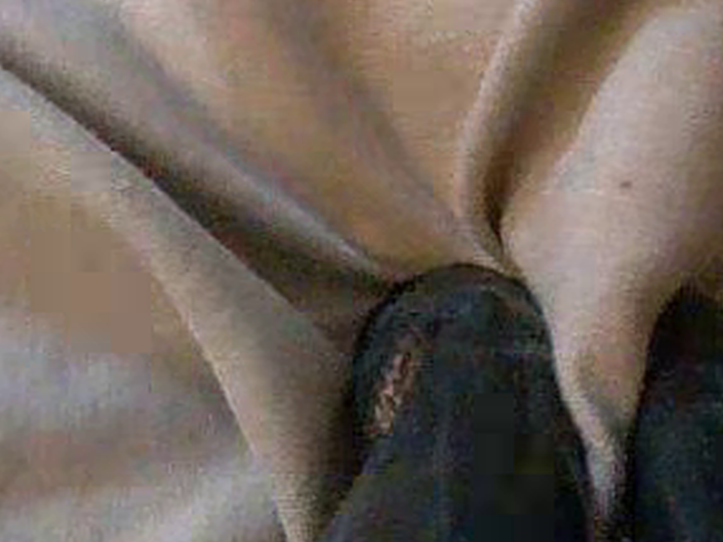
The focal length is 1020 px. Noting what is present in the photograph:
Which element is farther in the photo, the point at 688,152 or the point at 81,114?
the point at 81,114

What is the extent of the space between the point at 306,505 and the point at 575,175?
3.5cm

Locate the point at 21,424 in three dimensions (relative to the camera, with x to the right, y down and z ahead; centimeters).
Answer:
(-2.9, 1.3, 9.2)

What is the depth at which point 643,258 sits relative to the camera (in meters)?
0.066

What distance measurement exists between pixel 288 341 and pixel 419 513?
0.029m

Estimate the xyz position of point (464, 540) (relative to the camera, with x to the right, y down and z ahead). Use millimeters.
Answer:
(6, 16, 58)

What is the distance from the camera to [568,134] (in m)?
0.075

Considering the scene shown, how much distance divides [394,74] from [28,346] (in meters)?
0.040

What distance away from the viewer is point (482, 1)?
0.080 meters

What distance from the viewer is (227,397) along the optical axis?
8.6 cm

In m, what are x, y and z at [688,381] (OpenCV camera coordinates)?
(0.022, 0.007, 0.065)

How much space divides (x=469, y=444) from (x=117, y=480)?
0.133 ft

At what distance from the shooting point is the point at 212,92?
0.088 metres

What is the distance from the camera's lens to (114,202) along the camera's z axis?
0.088m

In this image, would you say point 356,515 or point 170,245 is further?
point 170,245

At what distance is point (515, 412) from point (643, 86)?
0.079 ft

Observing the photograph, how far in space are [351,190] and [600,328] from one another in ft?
0.100

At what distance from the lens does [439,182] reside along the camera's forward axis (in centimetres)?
8.7

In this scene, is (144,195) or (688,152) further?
(144,195)

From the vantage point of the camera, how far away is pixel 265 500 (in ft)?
0.290

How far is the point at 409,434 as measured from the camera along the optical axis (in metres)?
0.066
